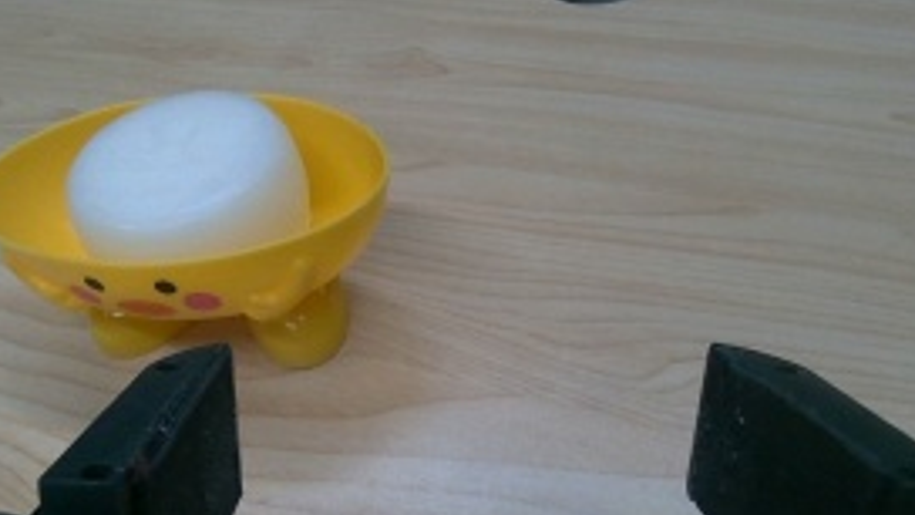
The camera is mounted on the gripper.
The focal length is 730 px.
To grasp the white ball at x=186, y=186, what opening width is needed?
6.1 cm
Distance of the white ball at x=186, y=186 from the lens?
19.1 cm
